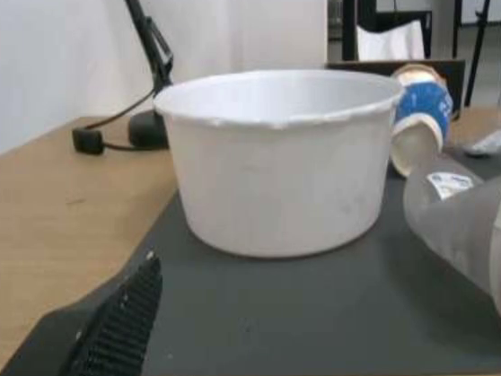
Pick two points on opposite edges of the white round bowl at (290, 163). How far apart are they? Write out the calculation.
Real span ≈ 17.2 cm
Edges: (174, 166), (387, 161)
Apparent span = √((387 - 174)² + (166 - 161)²) = 213 px
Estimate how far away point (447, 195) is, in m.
0.293
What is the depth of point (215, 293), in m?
0.300
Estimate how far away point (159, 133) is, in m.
0.633
